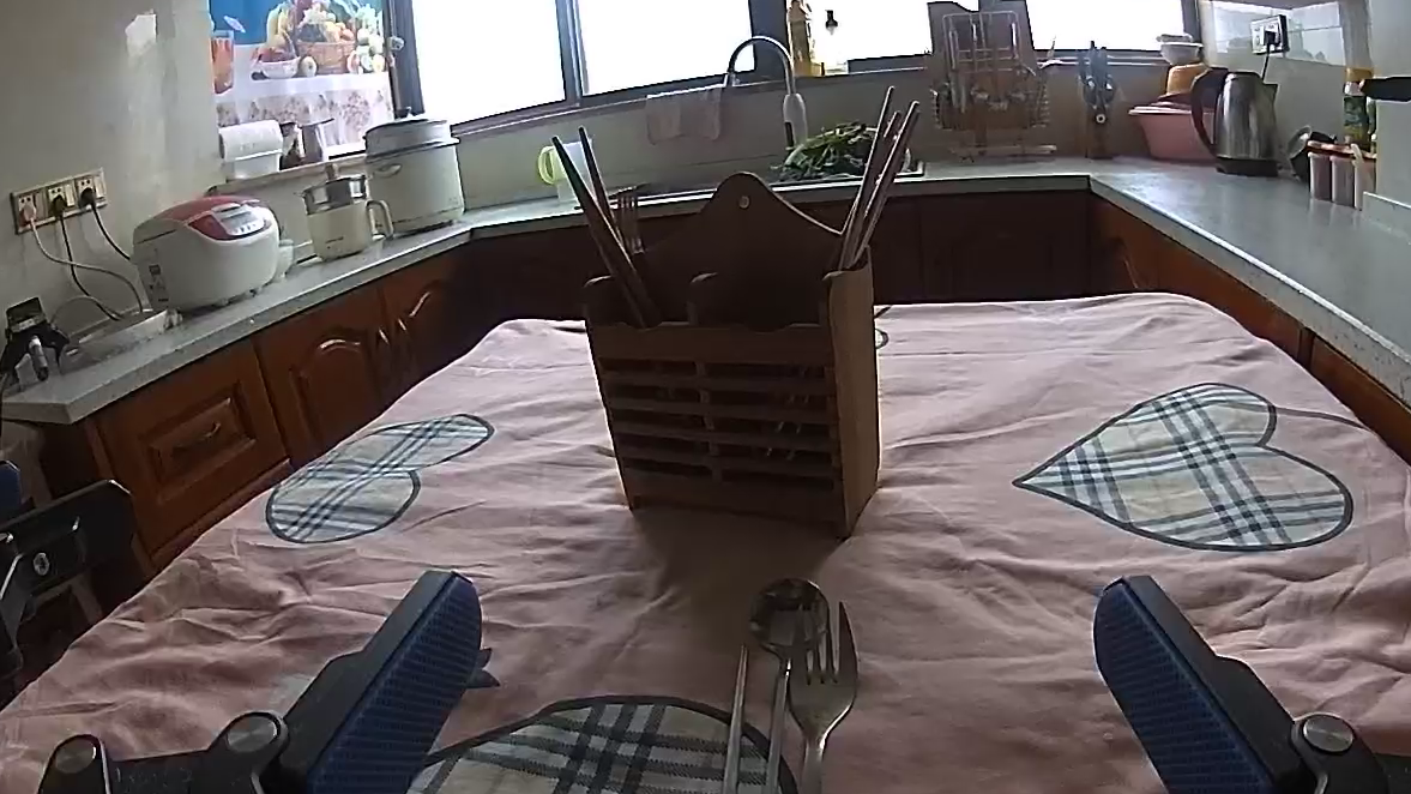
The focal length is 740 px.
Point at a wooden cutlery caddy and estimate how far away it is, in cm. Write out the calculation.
Position in the image: (743, 402)
Opposite edges: (722, 182), (738, 512)
Size in the image = √((738 − 722)² + (512 − 182)²) = 330 px
Physical size ≈ 18.9 cm
Depth = focal length × physical size / size in the image = 740 × 18.9 / 330 = 42.4 cm
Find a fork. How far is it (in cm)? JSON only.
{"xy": [824, 684], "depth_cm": 27.9}
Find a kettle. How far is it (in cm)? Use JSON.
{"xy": [1243, 143], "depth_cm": 129.5}
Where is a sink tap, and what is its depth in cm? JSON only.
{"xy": [790, 104], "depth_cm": 186.8}
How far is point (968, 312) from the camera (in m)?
0.73
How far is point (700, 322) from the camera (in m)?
0.38
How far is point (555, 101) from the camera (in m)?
2.30
